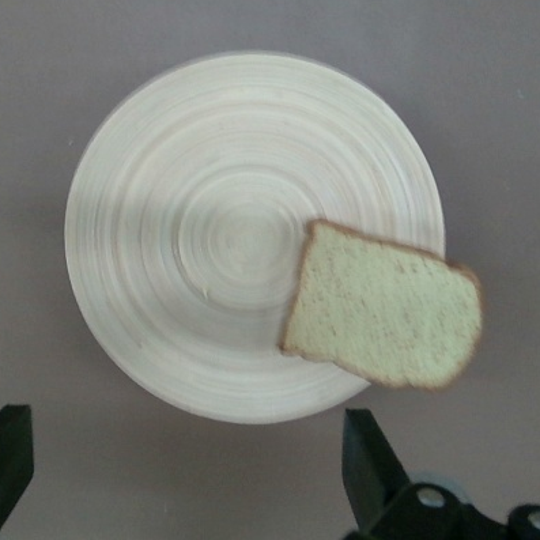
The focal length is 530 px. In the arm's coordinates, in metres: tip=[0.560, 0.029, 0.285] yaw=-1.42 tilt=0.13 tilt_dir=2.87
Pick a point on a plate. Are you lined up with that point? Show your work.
Plate: pixel (193, 229)
Going straight down, the gripper lands at: (228, 224)
Offset right in the picture ≈ -0.029 m
Offset up in the picture ≈ -0.004 m
Picture right, in the arm's axes = (cos(yaw), sin(yaw)) = (cos(-1.42), sin(-1.42)) = (0.150, -0.989)
Picture up, in the arm's axes = (-sin(yaw), cos(yaw)) = (0.989, 0.150)
Move = offset right × picture right + offset up × picture up = -0.029 × (0.150, -0.989) + (-0.004) × (0.989, 0.150) = (-0.008, 0.028) m
Target = tip + move = (0.560, 0.029) + (-0.008, 0.028) = (0.552, 0.057) m
Distance to move = √((-0.008)² + 0.028²) = 0.029 m
Lined up (within 0.02 m)? 0.029 ≥ 0.02, so no
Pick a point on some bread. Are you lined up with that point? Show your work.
Bread: pixel (382, 323)
Going straight down, the gripper lands at: (228, 224)
Offset right in the picture ≈ 0.121 m
Offset up in the picture ≈ -0.070 m
Picture right, in the arm's axes = (cos(yaw), sin(yaw)) = (cos(-1.42), sin(-1.42)) = (0.150, -0.989)
Picture up, in the arm's axes = (-sin(yaw), cos(yaw)) = (0.989, 0.150)
Move = offset right × picture right + offset up × picture up = 0.121 × (0.150, -0.989) + (-0.070) × (0.989, 0.150) = (-0.051, -0.130) m
Target = tip + move = (0.560, 0.029) + (-0.051, -0.130) = (0.509, -0.101) m
Distance to move = √((-0.051)² + (-0.130)²) = 0.140 m
Lined up (within 0.02 m)? 0.140 ≥ 0.02, so no
